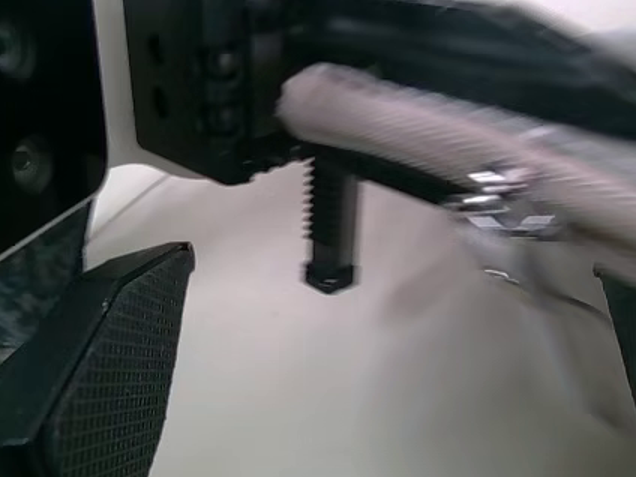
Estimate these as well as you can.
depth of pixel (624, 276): 6.8cm
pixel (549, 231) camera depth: 7.1cm
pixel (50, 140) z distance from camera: 9.5cm
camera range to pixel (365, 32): 10.0cm
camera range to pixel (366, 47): 10.1cm
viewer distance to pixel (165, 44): 10.2cm
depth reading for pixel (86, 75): 10.0cm
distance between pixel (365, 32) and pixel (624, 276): 5.8cm
